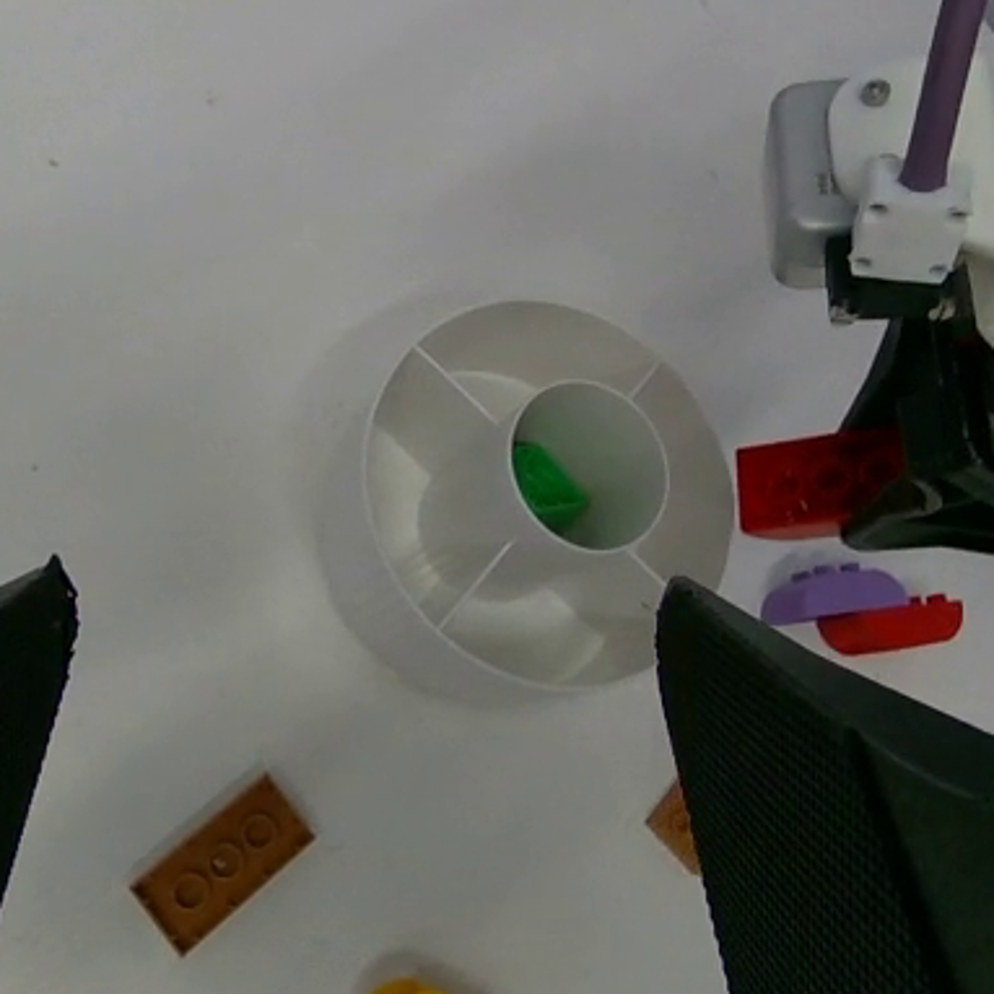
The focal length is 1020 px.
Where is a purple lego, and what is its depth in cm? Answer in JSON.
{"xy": [831, 590], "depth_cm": 47.3}
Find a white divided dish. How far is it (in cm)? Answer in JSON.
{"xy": [515, 629], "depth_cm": 43.2}
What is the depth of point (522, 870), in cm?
42.0
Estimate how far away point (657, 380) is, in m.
0.40
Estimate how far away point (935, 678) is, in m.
0.51
